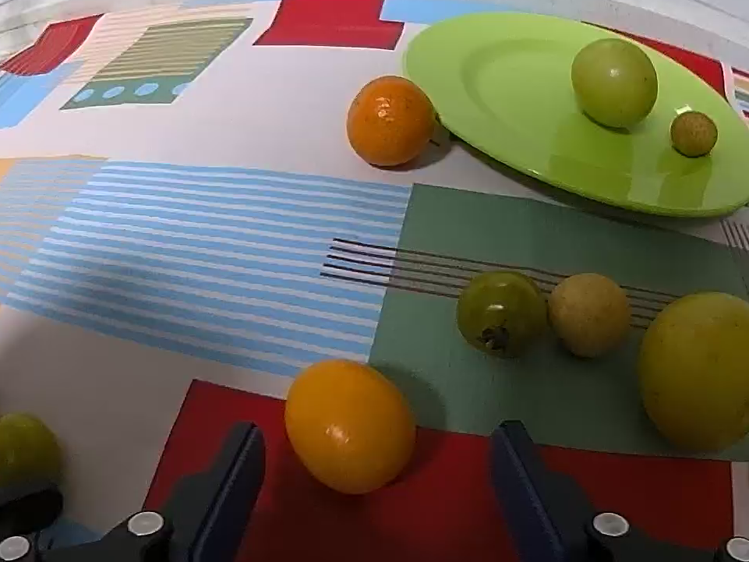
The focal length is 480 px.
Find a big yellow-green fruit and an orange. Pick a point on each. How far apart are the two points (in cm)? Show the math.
Big yellow-green fruit: at (710, 356), depth ≈ 10.8 cm
Orange: at (346, 416), depth ≈ 11.4 cm
Offset across the image ≈ 10.0 cm
Depth offset = 11.4 - 10.8 = 0.6 cm
Straight-line distance = sqrt(offset across the image^2 + depth offset^2) = sqrt(10.0^2 + 0.6^2) = 10.0 cm
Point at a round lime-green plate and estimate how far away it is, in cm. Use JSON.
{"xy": [493, 75], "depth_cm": 26.4}
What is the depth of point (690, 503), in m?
0.12
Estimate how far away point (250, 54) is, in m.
0.30
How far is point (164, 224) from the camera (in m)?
0.20
